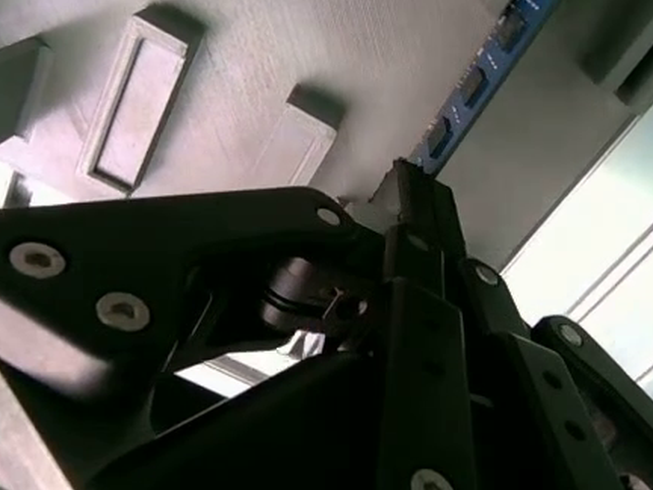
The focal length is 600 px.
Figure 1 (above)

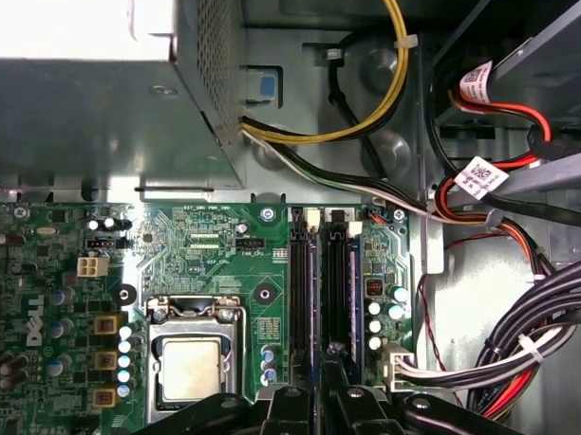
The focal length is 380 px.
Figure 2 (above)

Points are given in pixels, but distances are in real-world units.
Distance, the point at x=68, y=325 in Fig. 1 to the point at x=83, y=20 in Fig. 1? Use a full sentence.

The direct distance between the point at x=68, y=325 in Fig. 1 and the point at x=83, y=20 in Fig. 1 works out to 0.136 metres.

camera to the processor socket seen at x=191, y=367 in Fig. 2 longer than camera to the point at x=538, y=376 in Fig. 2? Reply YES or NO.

NO

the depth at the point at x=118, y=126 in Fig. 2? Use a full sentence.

The distance between the lens and the point at x=118, y=126 in Fig. 2 is 0.104 metres.

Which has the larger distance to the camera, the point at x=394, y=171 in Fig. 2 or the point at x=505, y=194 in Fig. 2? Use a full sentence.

Between the point at x=505, y=194 in Fig. 2 and the point at x=394, y=171 in Fig. 2, the one that lies farther from the camera is the point at x=394, y=171 in Fig. 2.

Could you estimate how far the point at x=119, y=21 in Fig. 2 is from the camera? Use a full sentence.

The camera sees the point at x=119, y=21 in Fig. 2 at a depth of 0.067 metres.

